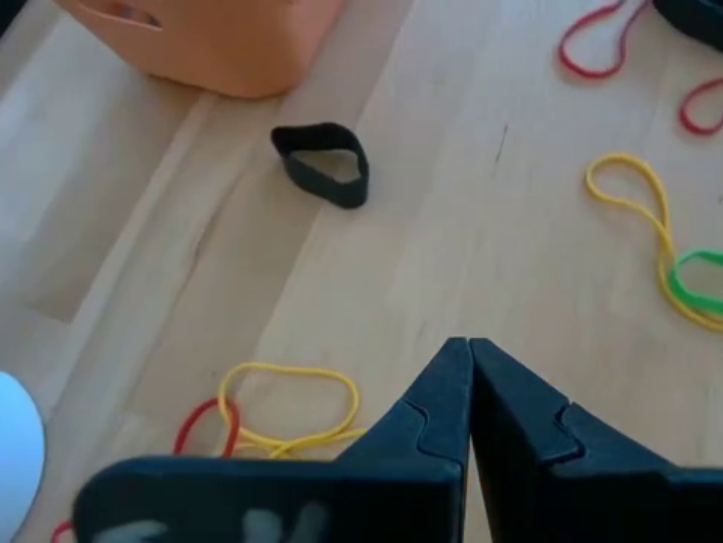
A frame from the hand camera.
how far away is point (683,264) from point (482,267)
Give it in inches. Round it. 3 in.
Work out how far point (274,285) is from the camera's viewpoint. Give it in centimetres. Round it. 23 cm.
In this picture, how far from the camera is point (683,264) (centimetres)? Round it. 20 cm.
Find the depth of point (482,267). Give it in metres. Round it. 0.21 m.
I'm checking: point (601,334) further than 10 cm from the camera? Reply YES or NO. YES.
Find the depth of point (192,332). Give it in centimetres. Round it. 23 cm.
